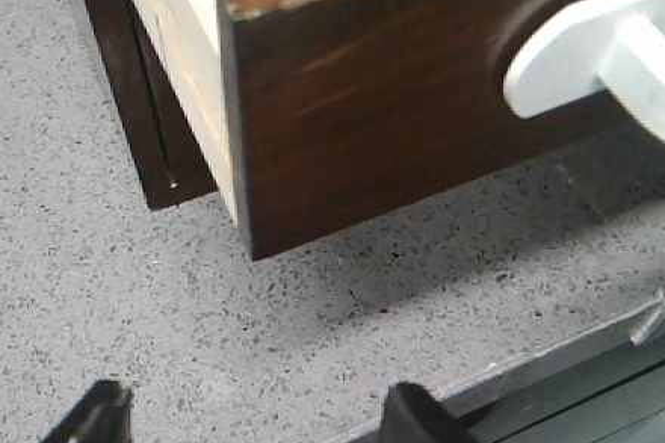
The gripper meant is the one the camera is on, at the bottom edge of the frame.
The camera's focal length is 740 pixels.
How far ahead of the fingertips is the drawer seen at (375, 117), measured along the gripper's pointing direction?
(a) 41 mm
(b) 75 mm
(a)

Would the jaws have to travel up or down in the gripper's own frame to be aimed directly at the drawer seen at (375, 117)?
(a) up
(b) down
(a)

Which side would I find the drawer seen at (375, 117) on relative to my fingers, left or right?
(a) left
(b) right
(b)

